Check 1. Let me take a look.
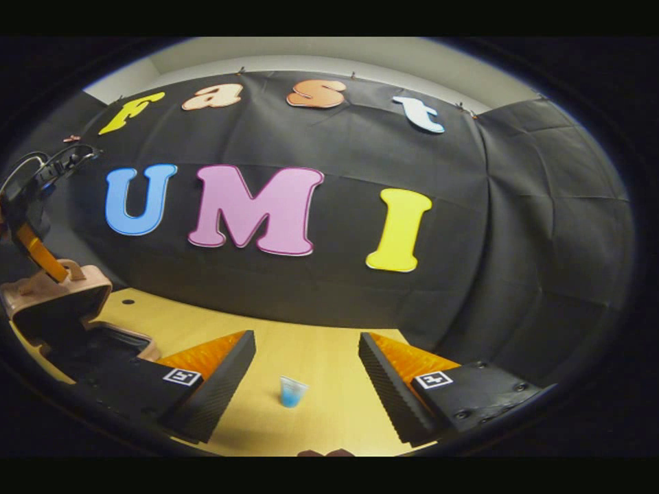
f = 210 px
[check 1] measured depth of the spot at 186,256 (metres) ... 0.561
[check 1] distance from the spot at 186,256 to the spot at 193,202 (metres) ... 0.202
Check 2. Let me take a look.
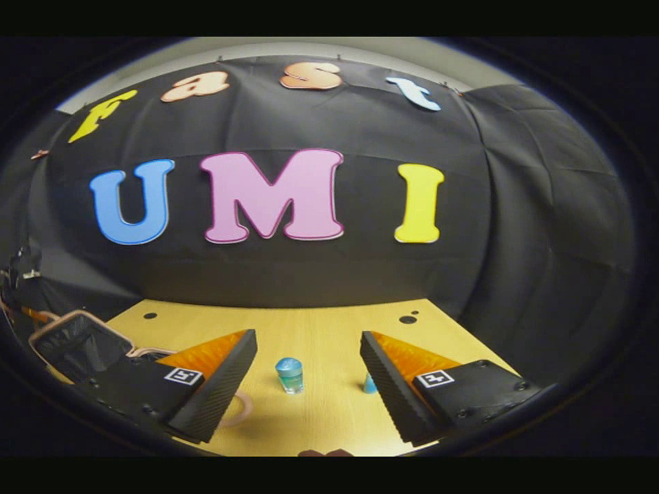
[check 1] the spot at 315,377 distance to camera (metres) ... 0.387
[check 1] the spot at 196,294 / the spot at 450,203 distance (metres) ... 0.958
